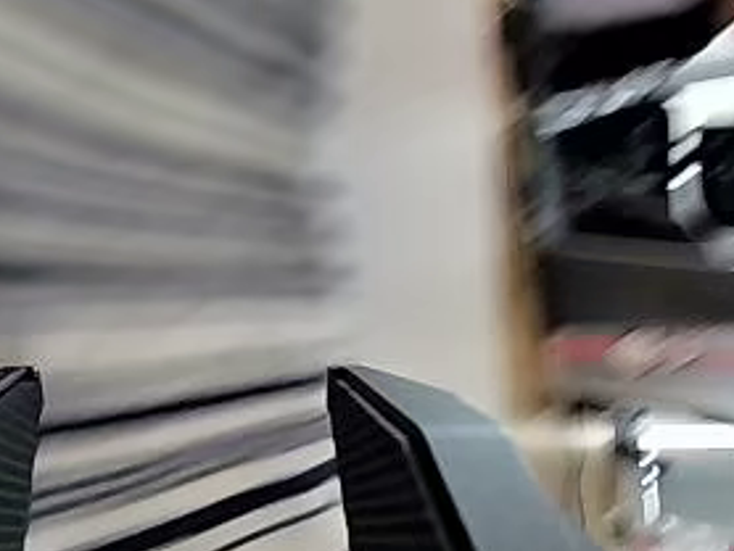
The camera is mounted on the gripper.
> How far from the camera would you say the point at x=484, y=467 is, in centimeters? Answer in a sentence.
The z-distance from the camera to the point at x=484, y=467 is 7 cm.
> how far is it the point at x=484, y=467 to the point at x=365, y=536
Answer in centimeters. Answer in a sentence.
The distance of the point at x=484, y=467 from the point at x=365, y=536 is about 2 cm.
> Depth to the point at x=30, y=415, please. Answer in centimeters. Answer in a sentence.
Looking through the camera, the point at x=30, y=415 is about 9 cm away.
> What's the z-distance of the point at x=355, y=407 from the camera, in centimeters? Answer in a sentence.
From the viewpoint of this photo, the point at x=355, y=407 is 9 cm away.
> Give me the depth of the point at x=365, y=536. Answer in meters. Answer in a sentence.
The camera is separated from the point at x=365, y=536 by 0.09 m.
